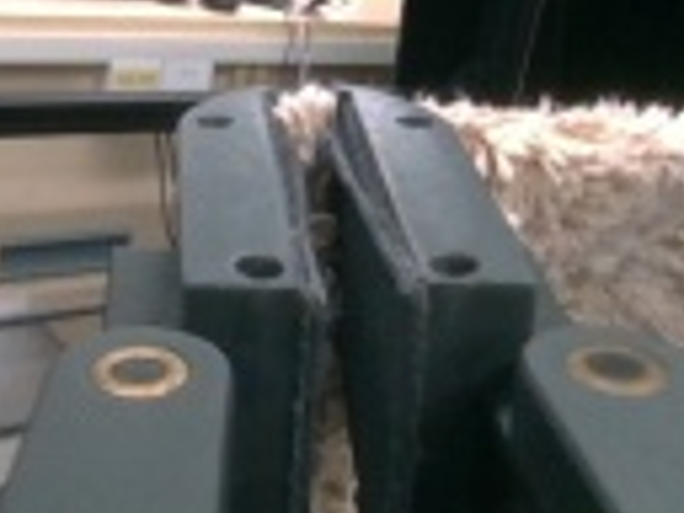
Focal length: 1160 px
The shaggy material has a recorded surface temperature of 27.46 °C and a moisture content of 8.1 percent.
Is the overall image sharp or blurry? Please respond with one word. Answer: Blurry
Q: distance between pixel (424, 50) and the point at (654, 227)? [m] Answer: 1.45 m
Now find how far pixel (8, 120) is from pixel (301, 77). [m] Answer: 0.73 m
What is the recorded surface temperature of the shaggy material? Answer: The recorded surface temperature of the shaggy material is 27.46 °C.
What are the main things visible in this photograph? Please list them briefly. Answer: Dark gripper jaws, shaggy pale material, shelf with labels
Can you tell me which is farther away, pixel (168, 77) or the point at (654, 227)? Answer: pixel (168, 77)
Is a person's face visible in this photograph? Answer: No, none is visible.
